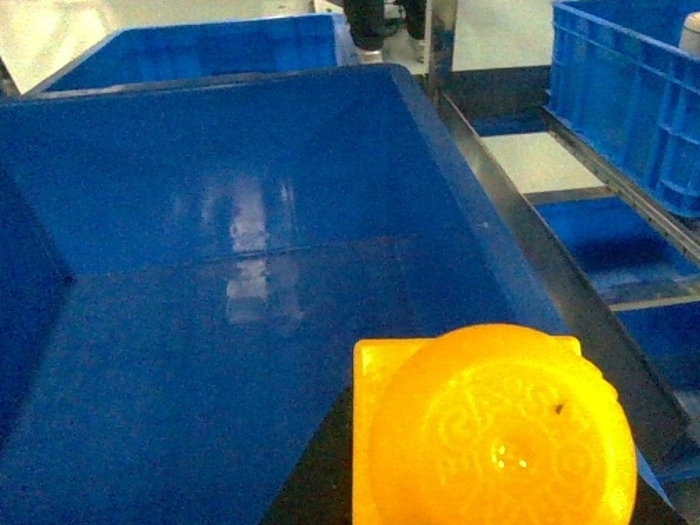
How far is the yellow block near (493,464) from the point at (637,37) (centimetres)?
Looks like 68.5 cm.
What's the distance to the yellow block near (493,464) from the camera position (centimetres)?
5.8 cm.
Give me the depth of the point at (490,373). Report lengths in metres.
Its depth is about 0.063 m.
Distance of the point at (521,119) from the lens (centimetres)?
The point at (521,119) sits about 92.9 cm away.
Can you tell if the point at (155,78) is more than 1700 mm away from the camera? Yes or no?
no
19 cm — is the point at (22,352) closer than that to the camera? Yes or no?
no
